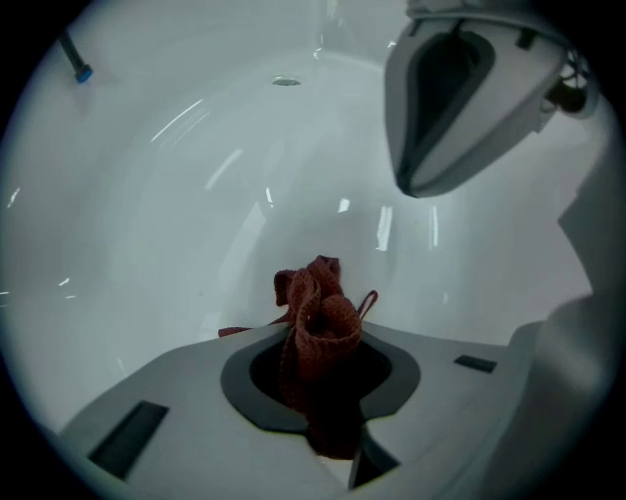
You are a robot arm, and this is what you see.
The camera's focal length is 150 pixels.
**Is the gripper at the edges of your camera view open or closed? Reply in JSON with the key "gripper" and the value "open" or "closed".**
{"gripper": "open"}

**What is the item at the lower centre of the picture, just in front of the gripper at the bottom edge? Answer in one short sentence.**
It is a crumpled reddish-brown cloth with a small hanging loop.

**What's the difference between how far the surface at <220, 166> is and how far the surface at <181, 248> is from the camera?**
Roughly 2.3cm.

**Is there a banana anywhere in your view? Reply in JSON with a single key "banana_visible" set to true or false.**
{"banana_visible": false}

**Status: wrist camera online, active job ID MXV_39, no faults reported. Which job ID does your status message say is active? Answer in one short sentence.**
The active job ID is MXV_39.

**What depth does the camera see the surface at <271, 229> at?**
Roughly 14.6cm.

